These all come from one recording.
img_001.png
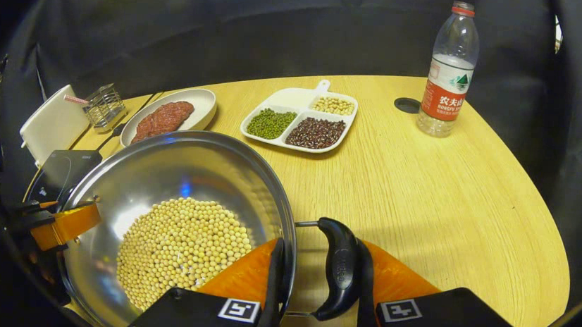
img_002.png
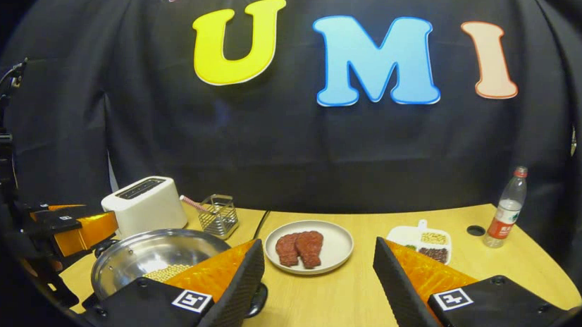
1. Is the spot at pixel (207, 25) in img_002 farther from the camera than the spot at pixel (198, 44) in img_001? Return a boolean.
True
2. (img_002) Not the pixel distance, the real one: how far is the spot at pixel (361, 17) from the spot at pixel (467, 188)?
68 cm.
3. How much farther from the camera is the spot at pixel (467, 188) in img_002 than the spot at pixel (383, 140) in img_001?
26 cm.
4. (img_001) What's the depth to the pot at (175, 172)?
24 cm.
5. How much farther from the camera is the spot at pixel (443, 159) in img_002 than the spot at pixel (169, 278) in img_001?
38 cm.
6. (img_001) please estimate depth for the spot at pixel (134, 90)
55 cm.
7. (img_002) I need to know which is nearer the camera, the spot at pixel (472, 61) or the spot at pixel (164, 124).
The spot at pixel (472, 61).
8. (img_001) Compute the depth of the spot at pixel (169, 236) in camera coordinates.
21 cm.
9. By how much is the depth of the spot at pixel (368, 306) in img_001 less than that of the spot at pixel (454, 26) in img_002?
36 cm.
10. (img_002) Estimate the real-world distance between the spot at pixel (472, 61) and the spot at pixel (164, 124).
106 cm.
